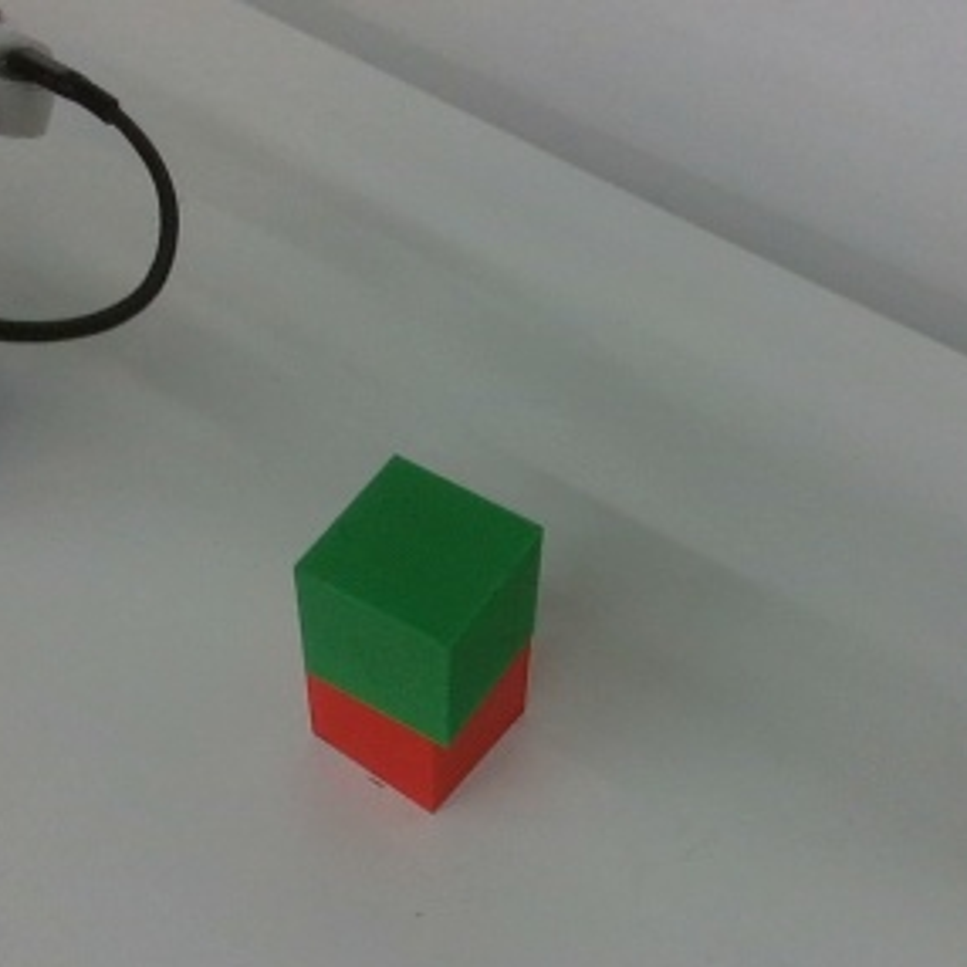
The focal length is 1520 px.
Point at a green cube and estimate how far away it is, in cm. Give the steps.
Position in the image: (414, 576)
Edges: (362, 698), (472, 492)
Size in pixels = √((472 − 362)² + (698 − 492)²) = 234 px
Physical size ≈ 6.9 cm
Distance from the camera = focal length × physical size / size in pixels = 1520 × 6.9 / 234 = 44.8 cm
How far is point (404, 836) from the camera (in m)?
0.474
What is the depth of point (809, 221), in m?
0.712
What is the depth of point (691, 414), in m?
0.592
